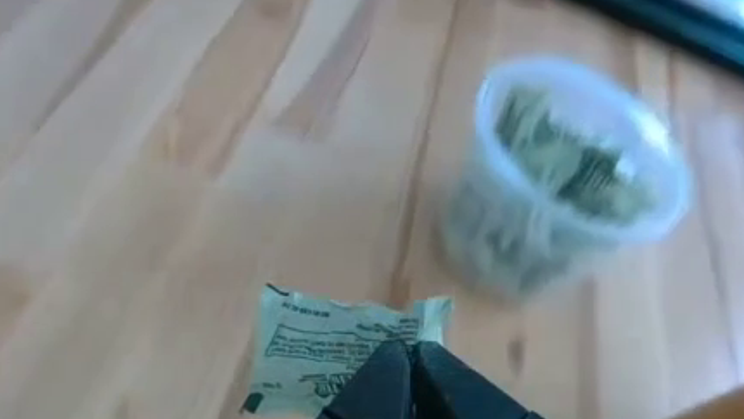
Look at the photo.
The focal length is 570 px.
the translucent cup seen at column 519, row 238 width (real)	9.1 centimeters
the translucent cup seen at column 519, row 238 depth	25.1 centimeters
